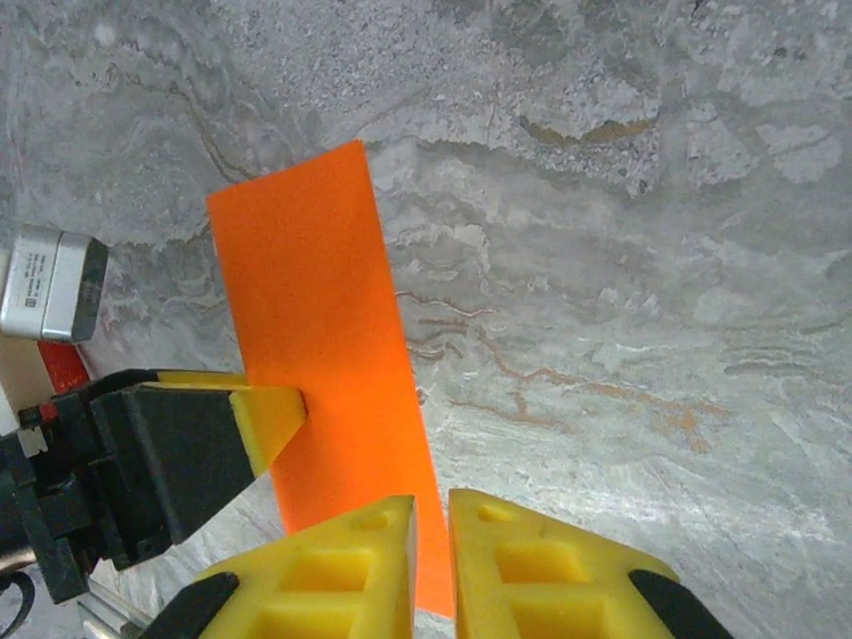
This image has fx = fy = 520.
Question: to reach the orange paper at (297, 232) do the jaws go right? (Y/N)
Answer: N.

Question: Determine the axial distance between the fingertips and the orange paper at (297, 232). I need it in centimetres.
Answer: About 15.2 centimetres.

